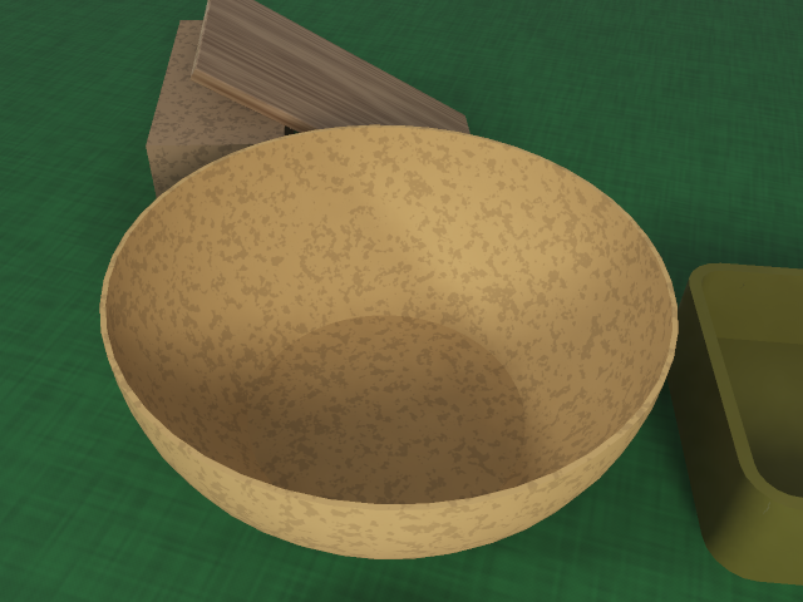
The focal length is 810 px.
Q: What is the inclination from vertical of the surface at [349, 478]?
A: about 90°
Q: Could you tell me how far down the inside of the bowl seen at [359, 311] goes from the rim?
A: about 2.9 inches
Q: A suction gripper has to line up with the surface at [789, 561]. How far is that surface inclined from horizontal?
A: about 90°
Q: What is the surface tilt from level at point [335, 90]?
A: about 30°
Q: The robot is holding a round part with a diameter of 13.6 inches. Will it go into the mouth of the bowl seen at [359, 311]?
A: no
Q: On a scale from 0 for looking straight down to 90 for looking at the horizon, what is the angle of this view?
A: about 48°
